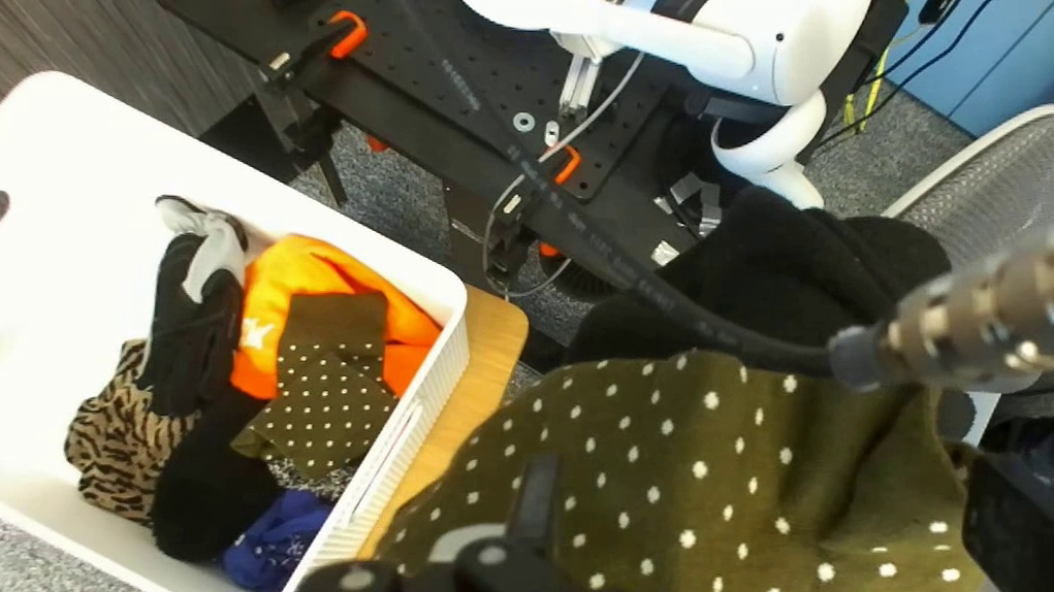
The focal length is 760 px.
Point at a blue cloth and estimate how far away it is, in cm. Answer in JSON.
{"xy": [278, 540], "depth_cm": 60.0}
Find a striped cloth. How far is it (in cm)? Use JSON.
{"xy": [117, 434], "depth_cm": 63.1}
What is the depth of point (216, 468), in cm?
59.9
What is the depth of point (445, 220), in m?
1.52
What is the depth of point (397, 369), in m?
0.65
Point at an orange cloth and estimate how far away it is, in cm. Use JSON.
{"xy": [304, 258], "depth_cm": 65.8}
